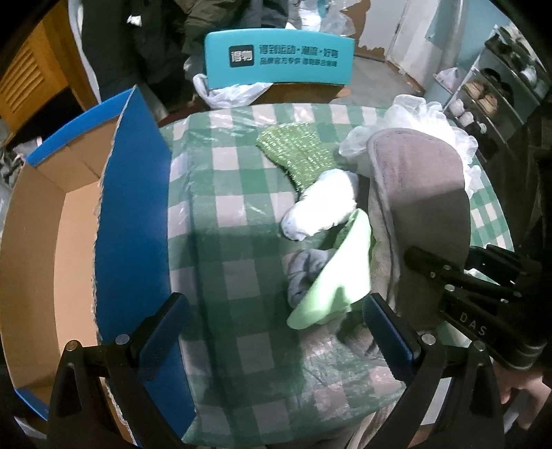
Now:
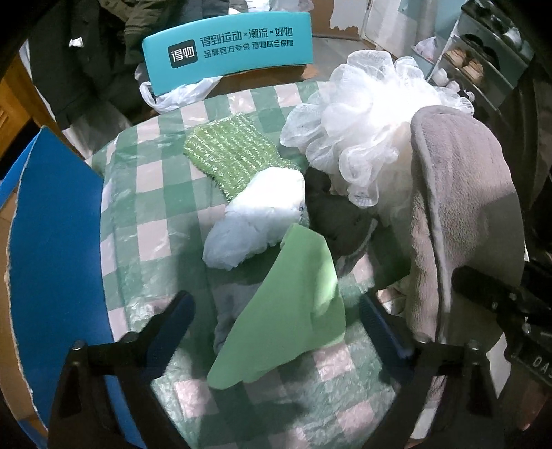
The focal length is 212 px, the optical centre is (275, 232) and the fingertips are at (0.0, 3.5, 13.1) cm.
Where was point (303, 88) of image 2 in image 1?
[351, 110]
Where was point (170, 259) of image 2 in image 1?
[246, 229]
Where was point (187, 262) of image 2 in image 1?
[260, 232]
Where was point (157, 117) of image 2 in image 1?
[225, 109]
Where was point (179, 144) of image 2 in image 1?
[252, 136]
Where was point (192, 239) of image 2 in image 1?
[266, 215]
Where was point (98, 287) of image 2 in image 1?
[164, 247]
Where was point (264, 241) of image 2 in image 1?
[331, 221]
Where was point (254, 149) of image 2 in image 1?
[317, 153]
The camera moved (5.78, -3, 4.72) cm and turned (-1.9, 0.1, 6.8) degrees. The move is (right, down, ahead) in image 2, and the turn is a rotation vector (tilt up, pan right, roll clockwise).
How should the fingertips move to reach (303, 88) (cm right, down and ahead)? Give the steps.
Same point in image 1: (351, 110)
Lens distortion: too large to triangulate
Depth: about 22.1 cm
Right of the camera: about 3.6 cm
Down from the camera: about -18.1 cm
Offset = (right, down, depth) - fingertips = (3.6, -18.1, 22.1) - (0.0, 3.5, 13.1) = (3.6, -21.6, 9.0) cm
Between the fingers? no
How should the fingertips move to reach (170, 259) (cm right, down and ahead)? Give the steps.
Same point in image 1: (246, 229)
Lens distortion: too large to triangulate
Depth: about 15.9 cm
Right of the camera: about -8.6 cm
Down from the camera: about 2.2 cm
Offset = (right, down, depth) - fingertips = (-8.6, 2.2, 15.9) - (0.0, 3.5, 13.1) = (-8.6, -1.3, 2.8) cm
Between the fingers? no
